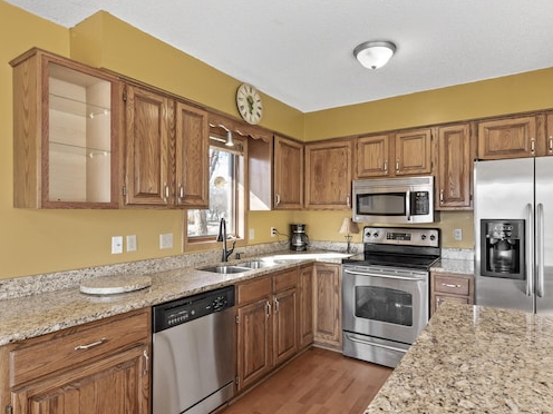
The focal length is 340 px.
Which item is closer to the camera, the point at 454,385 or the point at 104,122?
the point at 454,385

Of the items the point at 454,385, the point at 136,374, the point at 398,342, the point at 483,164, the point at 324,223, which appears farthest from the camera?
the point at 324,223

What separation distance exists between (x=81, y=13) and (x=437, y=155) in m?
2.97

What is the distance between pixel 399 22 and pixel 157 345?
243cm

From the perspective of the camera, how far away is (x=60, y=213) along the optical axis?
7.07ft

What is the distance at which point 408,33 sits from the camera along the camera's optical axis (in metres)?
2.26

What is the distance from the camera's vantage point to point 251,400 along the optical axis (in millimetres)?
2496

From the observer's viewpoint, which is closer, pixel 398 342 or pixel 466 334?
pixel 466 334

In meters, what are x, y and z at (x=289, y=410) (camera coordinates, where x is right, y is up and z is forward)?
(0.09, -1.44, 2.36)

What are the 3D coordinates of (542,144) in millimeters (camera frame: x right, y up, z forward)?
(2226, 527, 2726)

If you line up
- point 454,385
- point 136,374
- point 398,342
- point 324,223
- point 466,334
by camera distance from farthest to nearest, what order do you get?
point 324,223
point 398,342
point 136,374
point 466,334
point 454,385

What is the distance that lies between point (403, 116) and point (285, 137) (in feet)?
4.11

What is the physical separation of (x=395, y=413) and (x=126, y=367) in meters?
1.51

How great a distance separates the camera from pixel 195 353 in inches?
84.5

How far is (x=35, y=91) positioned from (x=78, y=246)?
92 centimetres

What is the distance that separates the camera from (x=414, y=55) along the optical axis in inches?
101

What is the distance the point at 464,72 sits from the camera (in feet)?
9.40

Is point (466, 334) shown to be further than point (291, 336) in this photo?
No

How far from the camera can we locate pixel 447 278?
271 cm

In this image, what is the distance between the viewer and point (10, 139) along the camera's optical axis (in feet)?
6.57

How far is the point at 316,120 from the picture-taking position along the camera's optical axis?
403 centimetres

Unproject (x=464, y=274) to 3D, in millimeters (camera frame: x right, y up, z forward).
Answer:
(1507, -541, 2624)

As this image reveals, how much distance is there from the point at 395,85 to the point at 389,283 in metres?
1.85
